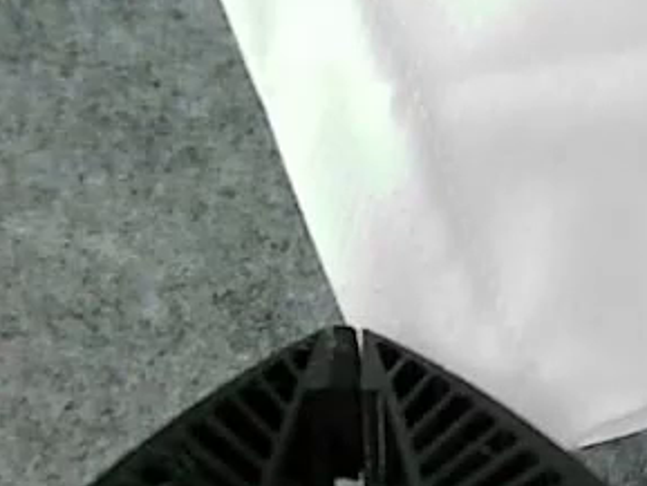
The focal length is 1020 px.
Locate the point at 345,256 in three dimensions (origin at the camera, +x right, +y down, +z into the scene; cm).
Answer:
(0.3, 0.2, 14.9)

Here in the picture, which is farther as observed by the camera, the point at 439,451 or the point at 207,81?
the point at 207,81

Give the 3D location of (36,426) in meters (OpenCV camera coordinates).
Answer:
(-0.043, 0.028, 0.161)

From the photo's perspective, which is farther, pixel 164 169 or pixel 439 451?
pixel 164 169

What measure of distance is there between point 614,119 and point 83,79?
7.5 cm

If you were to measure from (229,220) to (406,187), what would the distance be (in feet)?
0.086

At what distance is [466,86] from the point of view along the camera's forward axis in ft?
0.464

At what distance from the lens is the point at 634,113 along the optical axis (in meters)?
0.140

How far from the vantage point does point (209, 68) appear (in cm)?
14.4

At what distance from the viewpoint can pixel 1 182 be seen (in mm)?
152

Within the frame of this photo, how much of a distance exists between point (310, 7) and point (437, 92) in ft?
0.070

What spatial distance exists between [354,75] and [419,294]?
33 mm

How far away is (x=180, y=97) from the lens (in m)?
0.146

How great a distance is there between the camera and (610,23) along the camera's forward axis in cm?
13.7

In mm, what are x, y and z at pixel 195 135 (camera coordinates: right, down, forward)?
(-18, -15, 147)

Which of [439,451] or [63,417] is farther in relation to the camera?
[63,417]

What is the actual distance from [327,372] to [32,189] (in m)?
0.057

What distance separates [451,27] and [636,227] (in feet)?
0.129

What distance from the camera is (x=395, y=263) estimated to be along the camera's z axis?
0.488 ft

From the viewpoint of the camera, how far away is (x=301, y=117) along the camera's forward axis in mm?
145

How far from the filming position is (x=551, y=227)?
0.478 ft
